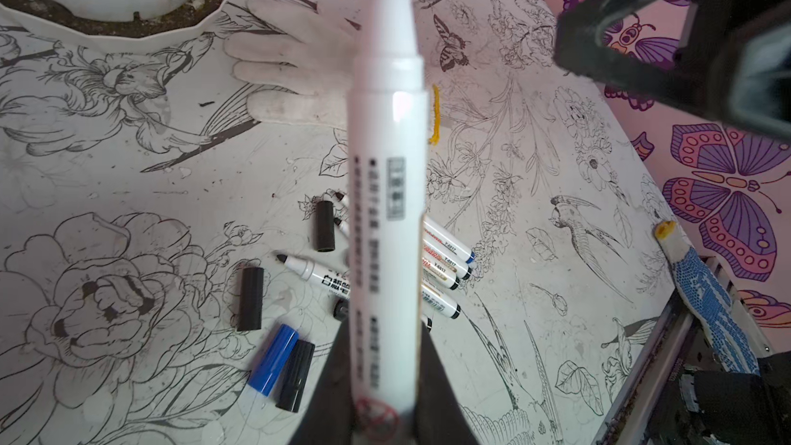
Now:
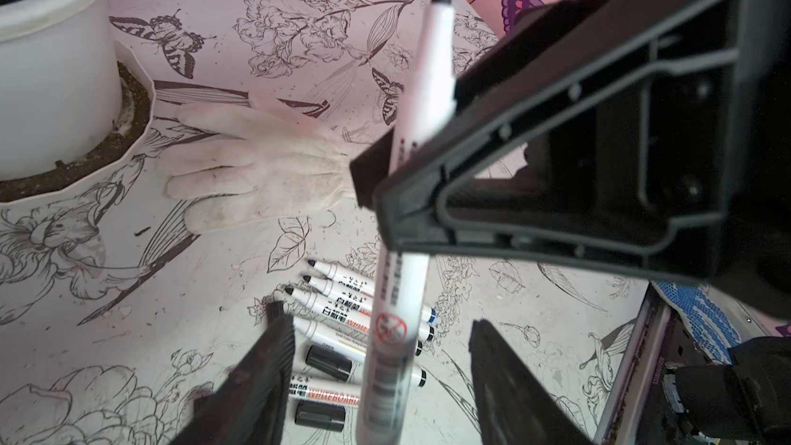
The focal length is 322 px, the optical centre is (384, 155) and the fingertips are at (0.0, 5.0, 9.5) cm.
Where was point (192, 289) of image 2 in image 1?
[248, 169]
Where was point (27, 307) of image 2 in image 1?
[96, 142]
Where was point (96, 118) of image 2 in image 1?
out of view
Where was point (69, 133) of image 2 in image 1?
out of view
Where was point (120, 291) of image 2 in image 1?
[182, 153]
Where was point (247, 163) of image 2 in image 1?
[311, 67]
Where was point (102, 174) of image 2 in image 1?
[175, 38]
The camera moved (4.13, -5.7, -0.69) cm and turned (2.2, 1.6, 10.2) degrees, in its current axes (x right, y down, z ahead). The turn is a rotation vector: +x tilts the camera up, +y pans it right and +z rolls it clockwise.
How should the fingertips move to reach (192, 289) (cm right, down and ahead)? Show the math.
In image 1: (248, 169)
Lens distortion: small, but non-square pixels can throw off triangulation
Depth: about 24.1 cm
Right of the camera: about -14.4 cm
Down from the camera: about 9.4 cm
From the fingertips = (right, down, depth) - fingertips = (-14.4, 9.4, 24.1) - (0.0, 5.0, 9.5) = (-14.4, 4.4, 14.6) cm
Between the fingers? no
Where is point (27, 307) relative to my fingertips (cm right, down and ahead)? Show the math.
In image 1: (96, 142)
Lens distortion: small, but non-square pixels can throw off triangulation
Depth: about 20.0 cm
Right of the camera: about -22.3 cm
Down from the camera: about 8.9 cm
From the fingertips = (right, down, depth) - fingertips = (-22.3, 8.9, 20.0) - (0.0, 5.0, 9.5) = (-22.3, 3.9, 10.5) cm
Between the fingers? no
